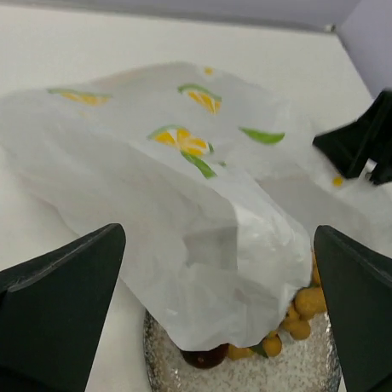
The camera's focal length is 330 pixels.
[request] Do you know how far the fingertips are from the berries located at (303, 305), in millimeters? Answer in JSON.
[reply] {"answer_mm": 254}
